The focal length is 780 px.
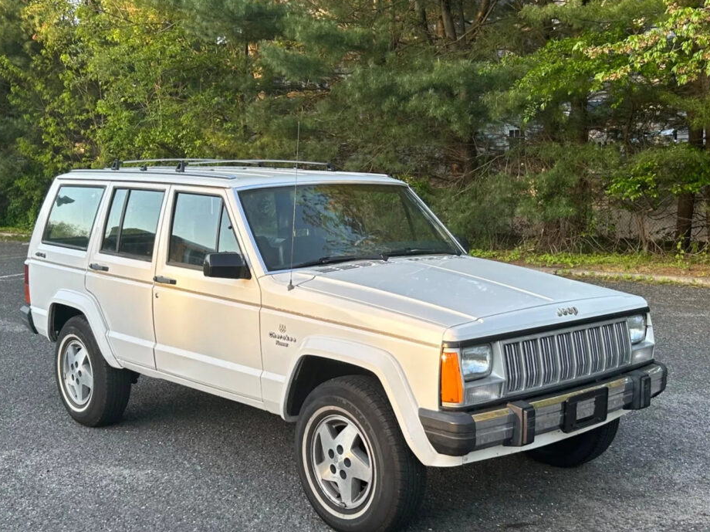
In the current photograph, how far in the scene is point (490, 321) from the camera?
3.74 metres

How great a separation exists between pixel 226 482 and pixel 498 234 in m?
12.0

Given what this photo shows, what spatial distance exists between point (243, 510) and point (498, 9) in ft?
45.4

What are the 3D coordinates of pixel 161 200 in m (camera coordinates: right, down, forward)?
(-1.31, -0.45, 5.32)

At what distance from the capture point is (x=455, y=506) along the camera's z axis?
4359mm

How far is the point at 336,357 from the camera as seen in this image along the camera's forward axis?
13.0 feet

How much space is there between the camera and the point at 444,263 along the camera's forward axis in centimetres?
491

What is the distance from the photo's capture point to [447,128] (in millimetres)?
15145

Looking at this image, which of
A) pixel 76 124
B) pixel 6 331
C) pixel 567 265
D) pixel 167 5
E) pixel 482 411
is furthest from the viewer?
pixel 76 124

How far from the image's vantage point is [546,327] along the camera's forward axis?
3906 millimetres

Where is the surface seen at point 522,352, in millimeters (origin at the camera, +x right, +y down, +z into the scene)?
(817, 421, 3818)

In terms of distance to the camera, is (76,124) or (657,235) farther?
(76,124)

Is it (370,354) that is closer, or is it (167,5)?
(370,354)

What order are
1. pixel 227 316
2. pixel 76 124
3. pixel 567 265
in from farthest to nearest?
pixel 76 124, pixel 567 265, pixel 227 316

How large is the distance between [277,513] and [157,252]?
6.26 feet

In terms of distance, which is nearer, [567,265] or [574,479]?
[574,479]

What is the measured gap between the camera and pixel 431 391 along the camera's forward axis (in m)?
3.63

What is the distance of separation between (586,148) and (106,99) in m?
12.6

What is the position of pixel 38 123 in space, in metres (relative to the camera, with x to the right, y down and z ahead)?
(-9.78, -4.41, 24.16)

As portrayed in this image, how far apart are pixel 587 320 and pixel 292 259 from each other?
5.52 feet

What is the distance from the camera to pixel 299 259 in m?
4.67

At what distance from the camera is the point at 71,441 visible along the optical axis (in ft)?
18.0

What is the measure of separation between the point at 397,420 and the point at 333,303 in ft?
2.34
